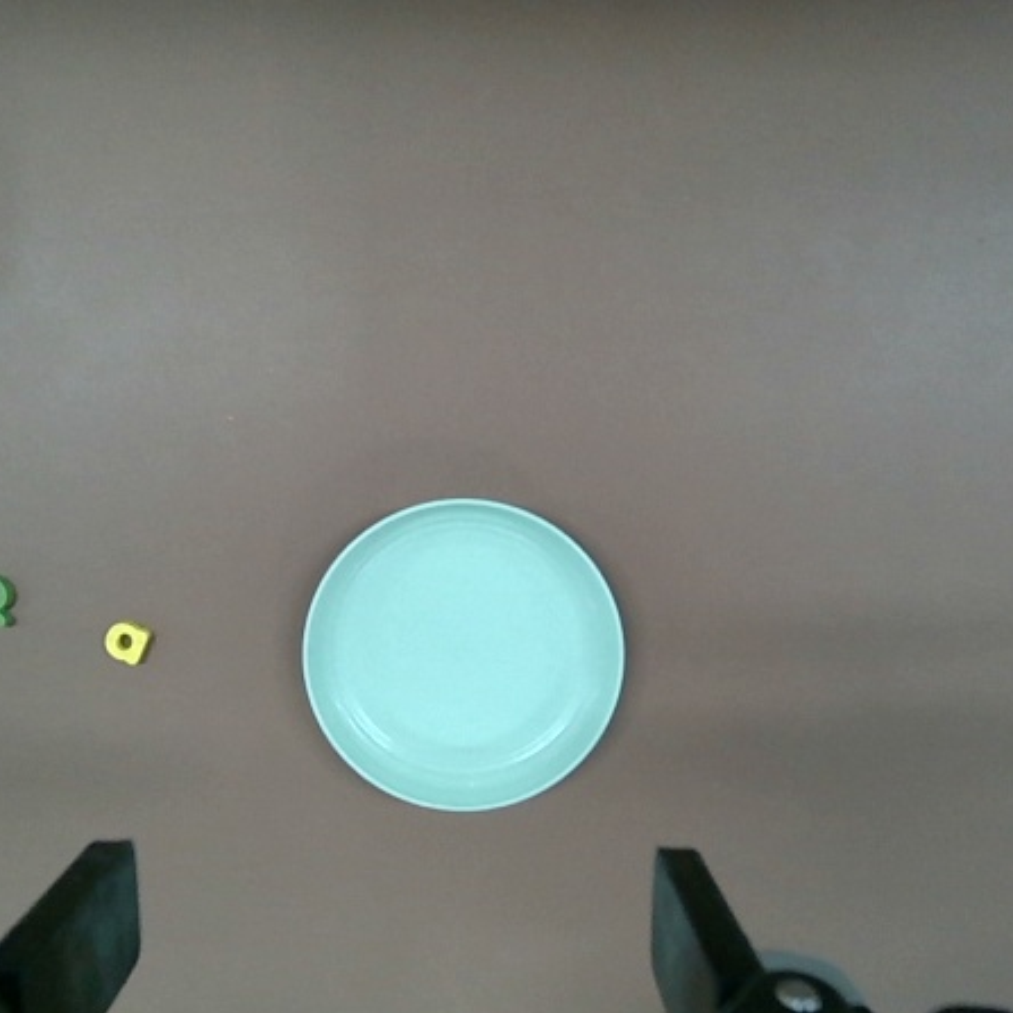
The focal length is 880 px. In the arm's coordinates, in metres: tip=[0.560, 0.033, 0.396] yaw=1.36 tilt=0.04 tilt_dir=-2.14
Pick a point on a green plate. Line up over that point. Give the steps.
Green plate: at (463, 633)
Where the gripper would land: (459, 577)
Offset right in the picture ≈ 0.002 m
Offset up in the picture ≈ -0.036 m
Picture right, in the arm's axes = (cos(yaw), sin(yaw)) = (cos(1.36), sin(1.36)) = (0.209, 0.978)
Picture up, in the arm's axes = (-sin(yaw), cos(yaw)) = (-0.978, 0.209)
Move = offset right × picture right + offset up × picture up = 0.002 × (0.209, 0.978) + (-0.036) × (-0.978, 0.209) = (0.036, -0.006) m
Target = tip + move = (0.560, 0.033) + (0.036, -0.006) = (0.596, 0.027) m
Distance to move = √(0.036² + (-0.006)²) = 0.036 m
Lined up before the move (within 0.02 m)? 0.036 ≥ 0.02, so no
